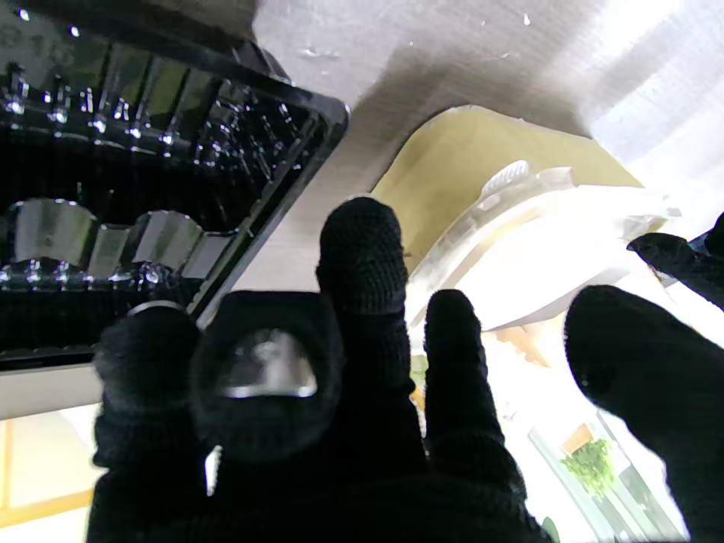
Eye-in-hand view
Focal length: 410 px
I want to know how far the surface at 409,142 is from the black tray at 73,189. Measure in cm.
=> 12.8
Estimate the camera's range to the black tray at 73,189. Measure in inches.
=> 4.3
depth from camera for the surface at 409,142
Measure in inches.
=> 7.1
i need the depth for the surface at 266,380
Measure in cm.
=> 5.1
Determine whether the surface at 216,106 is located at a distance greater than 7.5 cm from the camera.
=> Yes
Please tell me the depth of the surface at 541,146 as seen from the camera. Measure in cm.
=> 19.2
